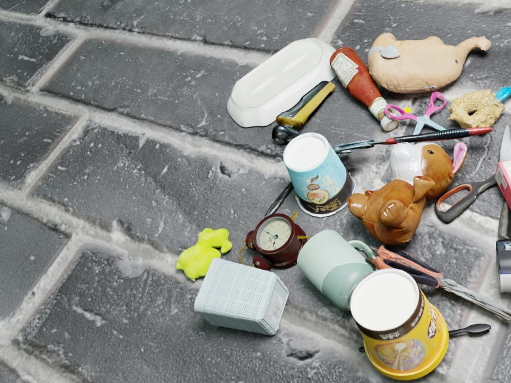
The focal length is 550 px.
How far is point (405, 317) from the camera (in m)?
0.679
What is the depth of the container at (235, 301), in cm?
85.2
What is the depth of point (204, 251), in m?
0.944
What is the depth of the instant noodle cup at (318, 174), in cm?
92.8
